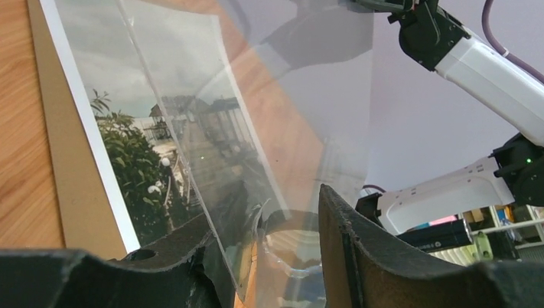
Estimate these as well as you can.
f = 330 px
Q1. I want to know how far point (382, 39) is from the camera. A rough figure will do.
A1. 69 centimetres

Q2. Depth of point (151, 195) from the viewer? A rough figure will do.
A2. 40 centimetres

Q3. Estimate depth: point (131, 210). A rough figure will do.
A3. 37 centimetres

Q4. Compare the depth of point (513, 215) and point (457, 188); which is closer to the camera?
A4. point (457, 188)

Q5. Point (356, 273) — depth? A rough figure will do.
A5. 7 centimetres

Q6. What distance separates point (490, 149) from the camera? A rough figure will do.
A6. 79 centimetres

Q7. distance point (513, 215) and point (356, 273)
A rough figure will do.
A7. 439 centimetres

